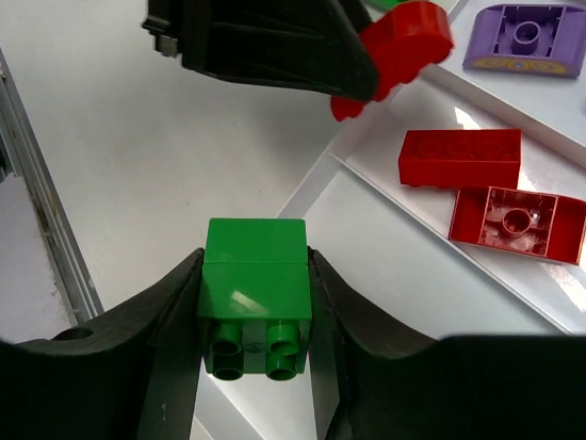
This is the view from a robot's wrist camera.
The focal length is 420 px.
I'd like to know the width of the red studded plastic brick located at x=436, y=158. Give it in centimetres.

Just about 3.2 centimetres.

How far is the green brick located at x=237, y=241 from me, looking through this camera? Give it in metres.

Somewhere near 0.133 metres.

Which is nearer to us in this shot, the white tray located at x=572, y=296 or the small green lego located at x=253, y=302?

The small green lego.

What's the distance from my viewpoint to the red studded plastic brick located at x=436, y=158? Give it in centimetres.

Around 23.4 centimetres.

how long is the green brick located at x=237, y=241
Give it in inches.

I'd put the green brick located at x=237, y=241 at 1.2 inches.

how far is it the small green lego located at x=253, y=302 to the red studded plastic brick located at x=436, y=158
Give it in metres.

Somewhere around 0.162 metres.

